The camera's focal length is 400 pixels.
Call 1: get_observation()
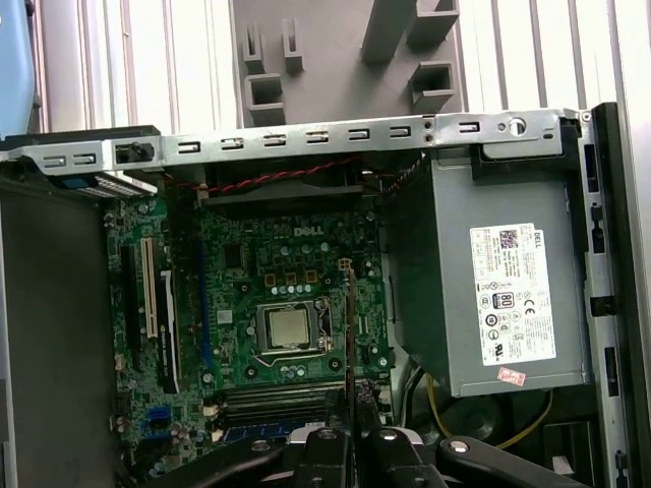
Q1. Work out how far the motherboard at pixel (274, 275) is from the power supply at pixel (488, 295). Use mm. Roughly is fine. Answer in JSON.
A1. {"result_mm": 190}

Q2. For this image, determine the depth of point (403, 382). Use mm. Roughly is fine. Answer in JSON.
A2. {"result_mm": 369}

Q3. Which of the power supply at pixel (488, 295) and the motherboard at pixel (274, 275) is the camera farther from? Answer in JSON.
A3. {"result": "motherboard"}

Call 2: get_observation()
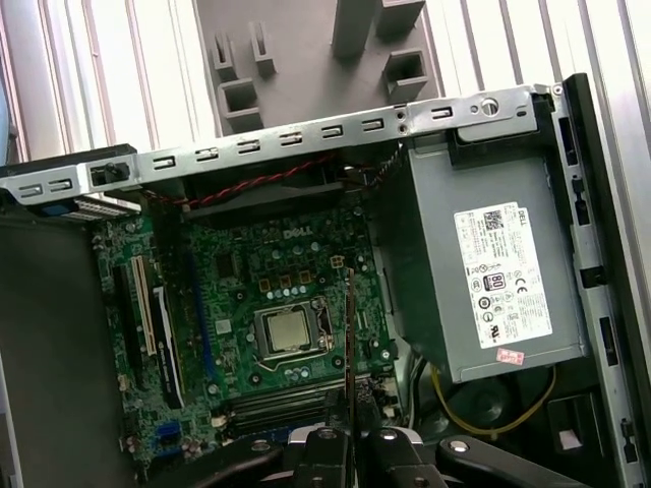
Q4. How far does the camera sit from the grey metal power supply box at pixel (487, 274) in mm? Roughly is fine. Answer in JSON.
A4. {"result_mm": 226}

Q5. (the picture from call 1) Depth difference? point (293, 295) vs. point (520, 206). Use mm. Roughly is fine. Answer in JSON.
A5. {"result_mm": 133}

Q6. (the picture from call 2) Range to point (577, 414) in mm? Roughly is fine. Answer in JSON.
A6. {"result_mm": 227}

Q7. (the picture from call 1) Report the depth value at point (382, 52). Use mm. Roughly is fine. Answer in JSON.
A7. {"result_mm": 364}

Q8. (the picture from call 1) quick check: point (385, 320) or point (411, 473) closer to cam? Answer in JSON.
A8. {"result": "point (411, 473)"}

